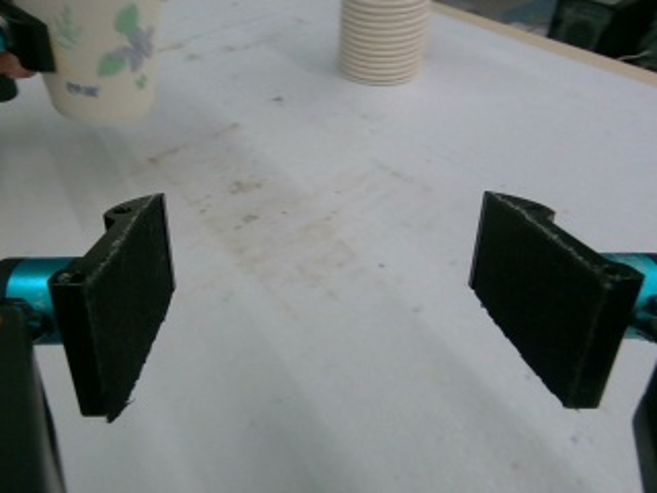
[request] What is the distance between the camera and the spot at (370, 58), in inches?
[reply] roughly 14.5 in
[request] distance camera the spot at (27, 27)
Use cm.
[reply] roughly 18.1 cm
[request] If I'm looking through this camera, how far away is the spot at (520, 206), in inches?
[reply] roughly 4.0 in
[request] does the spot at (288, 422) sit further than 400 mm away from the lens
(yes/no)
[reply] no
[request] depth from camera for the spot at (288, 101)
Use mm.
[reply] roughly 365 mm
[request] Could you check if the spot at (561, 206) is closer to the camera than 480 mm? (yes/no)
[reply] yes
